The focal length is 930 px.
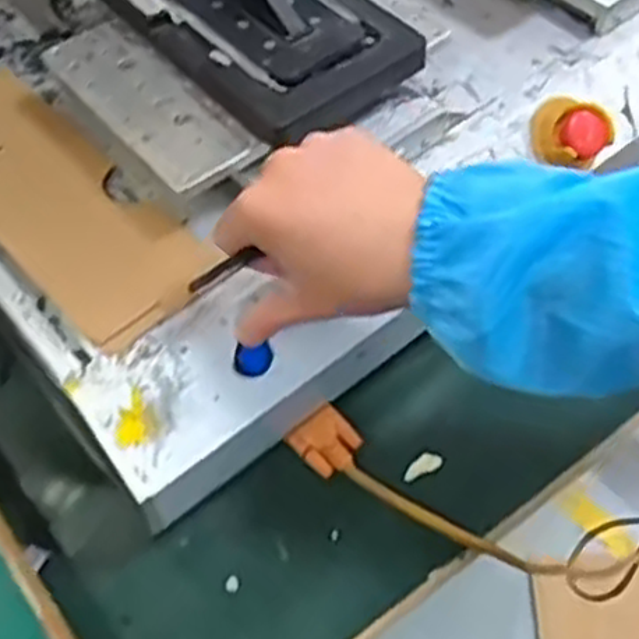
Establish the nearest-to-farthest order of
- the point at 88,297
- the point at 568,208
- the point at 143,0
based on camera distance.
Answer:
the point at 568,208 < the point at 88,297 < the point at 143,0

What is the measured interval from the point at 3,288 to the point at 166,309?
9.0 cm

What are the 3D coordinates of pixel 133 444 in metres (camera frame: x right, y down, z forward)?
(-0.091, 0.060, 0.465)

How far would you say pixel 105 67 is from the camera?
0.535m

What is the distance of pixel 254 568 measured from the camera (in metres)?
0.531

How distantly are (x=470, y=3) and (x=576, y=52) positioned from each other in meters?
0.096

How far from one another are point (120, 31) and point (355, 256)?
0.248 metres

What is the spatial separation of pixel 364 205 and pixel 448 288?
5.6 cm

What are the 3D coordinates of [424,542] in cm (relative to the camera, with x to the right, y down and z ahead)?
(5.9, 12.2, 52.8)

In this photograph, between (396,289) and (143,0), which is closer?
(396,289)

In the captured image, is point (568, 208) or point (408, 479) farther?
point (408, 479)

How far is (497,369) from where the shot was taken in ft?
1.317

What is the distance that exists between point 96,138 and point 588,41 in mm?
320

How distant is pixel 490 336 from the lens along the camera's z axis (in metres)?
0.388

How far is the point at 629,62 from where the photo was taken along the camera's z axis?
601 millimetres

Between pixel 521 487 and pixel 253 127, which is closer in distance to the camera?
pixel 253 127

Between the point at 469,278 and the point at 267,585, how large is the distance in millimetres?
241

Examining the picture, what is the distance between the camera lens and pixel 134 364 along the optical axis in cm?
46.8

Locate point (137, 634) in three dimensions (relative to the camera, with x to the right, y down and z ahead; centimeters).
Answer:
(-9.6, 16.4, 51.0)

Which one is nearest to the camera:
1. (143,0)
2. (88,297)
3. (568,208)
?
(568,208)

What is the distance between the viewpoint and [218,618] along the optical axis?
518mm

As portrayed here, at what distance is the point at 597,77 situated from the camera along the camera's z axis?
1.929ft

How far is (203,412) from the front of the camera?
479 mm
